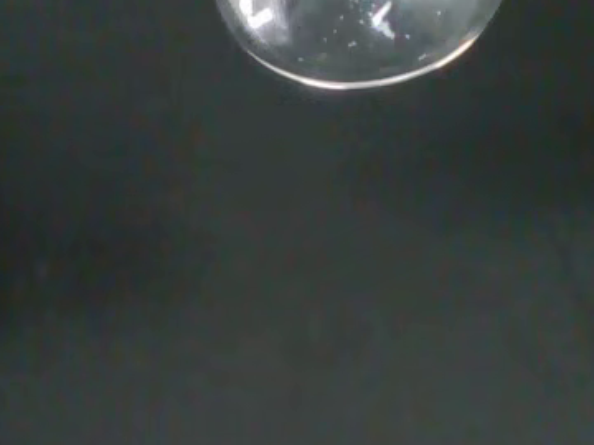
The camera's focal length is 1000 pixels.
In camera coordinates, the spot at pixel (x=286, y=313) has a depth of 35.1 centimeters.
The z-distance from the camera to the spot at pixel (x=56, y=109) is 41.2 centimeters.
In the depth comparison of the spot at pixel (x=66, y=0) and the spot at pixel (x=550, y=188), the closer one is the spot at pixel (x=550, y=188).
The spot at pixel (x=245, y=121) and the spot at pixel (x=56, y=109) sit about 7.8 centimeters from each other.
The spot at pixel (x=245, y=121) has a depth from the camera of 40.3 centimeters.
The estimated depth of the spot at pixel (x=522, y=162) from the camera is 38.6 centimeters.
